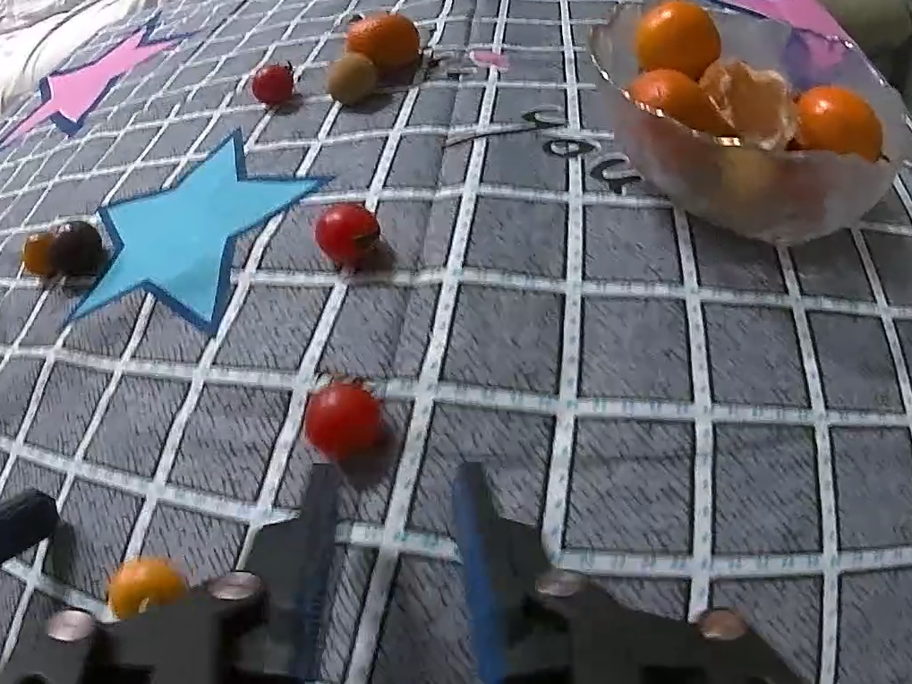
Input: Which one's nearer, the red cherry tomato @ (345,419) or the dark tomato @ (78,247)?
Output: red cherry tomato
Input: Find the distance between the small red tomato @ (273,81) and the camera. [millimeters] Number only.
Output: 267
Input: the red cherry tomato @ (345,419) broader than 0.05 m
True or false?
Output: False.
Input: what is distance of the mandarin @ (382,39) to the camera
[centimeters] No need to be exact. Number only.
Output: 25
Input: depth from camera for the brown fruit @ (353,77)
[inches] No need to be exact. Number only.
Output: 10
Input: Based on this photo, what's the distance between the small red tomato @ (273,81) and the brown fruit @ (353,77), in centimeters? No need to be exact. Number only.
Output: 5
